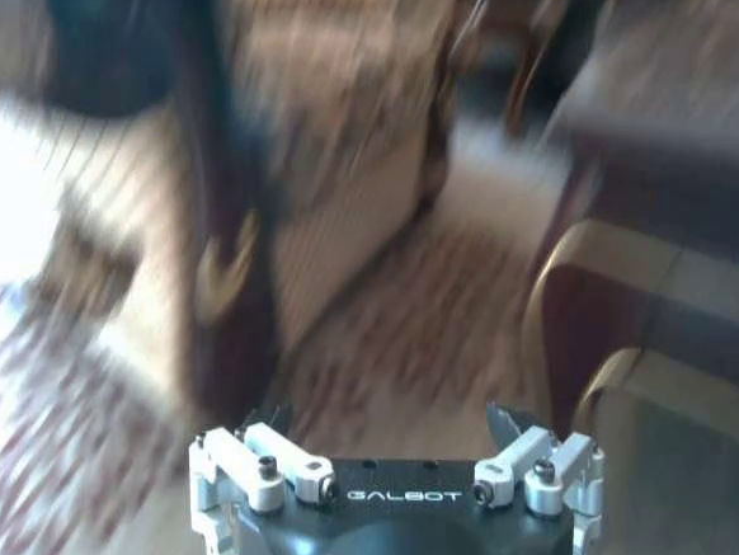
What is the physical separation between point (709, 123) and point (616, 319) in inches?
6.72

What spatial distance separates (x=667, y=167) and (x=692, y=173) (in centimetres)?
1.9

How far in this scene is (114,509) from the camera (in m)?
0.66

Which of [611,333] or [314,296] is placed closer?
[611,333]

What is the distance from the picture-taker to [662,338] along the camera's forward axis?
434 mm

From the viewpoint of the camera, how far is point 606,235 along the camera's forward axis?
423 mm

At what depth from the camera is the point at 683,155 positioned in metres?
0.35

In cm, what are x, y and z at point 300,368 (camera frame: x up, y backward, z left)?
(-14.7, -89.0, 15.0)

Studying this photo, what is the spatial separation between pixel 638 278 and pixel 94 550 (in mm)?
816

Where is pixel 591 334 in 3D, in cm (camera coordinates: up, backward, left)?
(-5.0, -48.1, -25.9)

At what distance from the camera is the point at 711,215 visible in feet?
1.17

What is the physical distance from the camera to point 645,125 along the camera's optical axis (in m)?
0.36

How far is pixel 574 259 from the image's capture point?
455 millimetres

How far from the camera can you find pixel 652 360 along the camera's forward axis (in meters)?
0.45

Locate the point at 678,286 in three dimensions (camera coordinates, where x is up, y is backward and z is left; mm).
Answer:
(-7, -402, -304)

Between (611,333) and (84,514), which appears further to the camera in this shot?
(84,514)

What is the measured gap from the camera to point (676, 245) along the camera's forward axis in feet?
1.27

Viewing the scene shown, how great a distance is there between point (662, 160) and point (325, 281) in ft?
2.12

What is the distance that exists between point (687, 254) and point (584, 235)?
0.294ft
